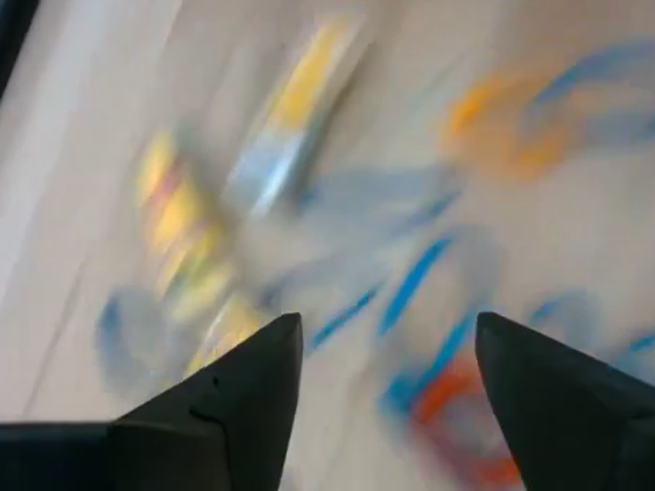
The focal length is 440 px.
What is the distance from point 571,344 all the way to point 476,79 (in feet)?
0.416

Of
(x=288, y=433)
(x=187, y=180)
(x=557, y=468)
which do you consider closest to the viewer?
(x=557, y=468)

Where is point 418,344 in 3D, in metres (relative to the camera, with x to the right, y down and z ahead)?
(0.042, 0.046, 0.202)

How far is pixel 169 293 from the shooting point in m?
0.245

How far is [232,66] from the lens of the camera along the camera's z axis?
0.247 meters

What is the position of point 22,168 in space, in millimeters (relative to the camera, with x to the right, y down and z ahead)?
(-192, -49, 287)

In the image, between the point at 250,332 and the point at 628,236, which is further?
the point at 250,332

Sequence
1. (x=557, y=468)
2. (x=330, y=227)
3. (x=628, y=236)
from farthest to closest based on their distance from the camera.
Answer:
(x=330, y=227) → (x=628, y=236) → (x=557, y=468)

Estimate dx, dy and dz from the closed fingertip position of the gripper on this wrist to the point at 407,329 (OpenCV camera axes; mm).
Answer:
(22, 19, 96)

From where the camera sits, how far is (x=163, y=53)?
0.859ft

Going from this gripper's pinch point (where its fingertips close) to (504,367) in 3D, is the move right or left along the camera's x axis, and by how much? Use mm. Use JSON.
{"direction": "right", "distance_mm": 21}

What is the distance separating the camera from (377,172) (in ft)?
0.706

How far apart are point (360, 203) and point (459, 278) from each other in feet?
0.194

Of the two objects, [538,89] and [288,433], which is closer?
[288,433]

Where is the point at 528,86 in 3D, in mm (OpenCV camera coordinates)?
(92, -73, 197)

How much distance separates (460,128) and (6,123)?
0.938 feet

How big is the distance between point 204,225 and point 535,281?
6.66 inches

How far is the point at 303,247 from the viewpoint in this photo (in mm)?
224

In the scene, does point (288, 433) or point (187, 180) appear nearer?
point (288, 433)

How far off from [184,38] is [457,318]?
216mm

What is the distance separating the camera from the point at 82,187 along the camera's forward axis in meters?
0.271

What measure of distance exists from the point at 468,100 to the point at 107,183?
0.681 feet

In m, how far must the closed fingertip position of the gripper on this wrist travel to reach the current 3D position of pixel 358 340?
0.105

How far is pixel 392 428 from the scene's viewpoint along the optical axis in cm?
20.2

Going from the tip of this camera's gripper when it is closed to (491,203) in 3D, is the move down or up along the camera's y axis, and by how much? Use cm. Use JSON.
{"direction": "up", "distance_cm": 3.9}

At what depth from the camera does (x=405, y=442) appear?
0.653 feet

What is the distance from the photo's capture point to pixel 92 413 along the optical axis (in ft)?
0.831
